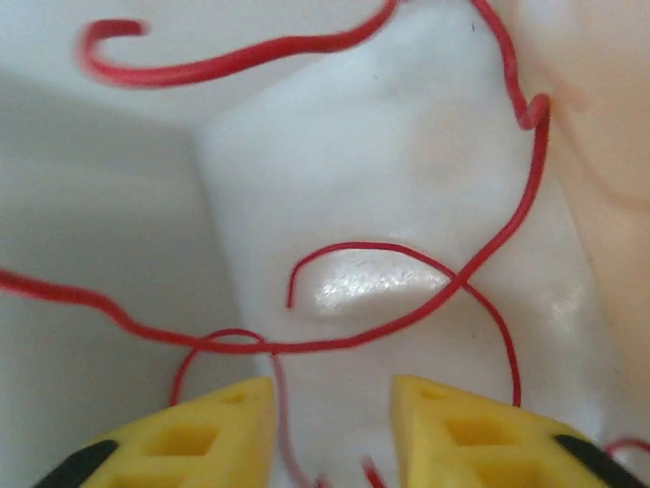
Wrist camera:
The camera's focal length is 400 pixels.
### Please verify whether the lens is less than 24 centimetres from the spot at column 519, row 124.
Yes.

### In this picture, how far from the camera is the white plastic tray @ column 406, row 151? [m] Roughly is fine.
0.11

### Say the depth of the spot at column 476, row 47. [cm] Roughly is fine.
10

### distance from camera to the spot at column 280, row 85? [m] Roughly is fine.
0.12

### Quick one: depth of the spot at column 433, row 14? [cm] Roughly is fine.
10

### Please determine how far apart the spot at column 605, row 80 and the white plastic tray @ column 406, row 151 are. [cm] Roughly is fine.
5

